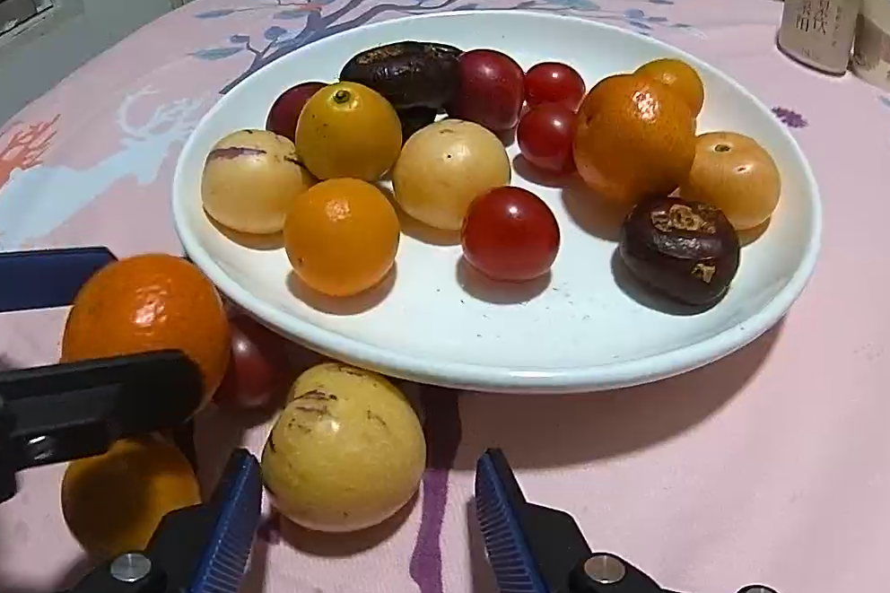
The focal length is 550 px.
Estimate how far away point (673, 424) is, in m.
0.140
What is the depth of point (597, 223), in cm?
19.0
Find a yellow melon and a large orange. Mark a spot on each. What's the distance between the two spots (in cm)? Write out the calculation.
Yellow melon: at (344, 449), depth: about 11.8 cm
Large orange: at (147, 318), depth: about 11.7 cm
Difference in the image plane: about 5.3 cm
Depth difference = 11.8 - 11.7 = 0.1 cm
Distance = sqrt(difference in the image plane^2 + depth difference^2) = sqrt(5.3^2 + 0.1^2) = 5.3 cm
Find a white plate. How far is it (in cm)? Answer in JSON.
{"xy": [771, 287], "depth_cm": 13.3}
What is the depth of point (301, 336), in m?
0.135
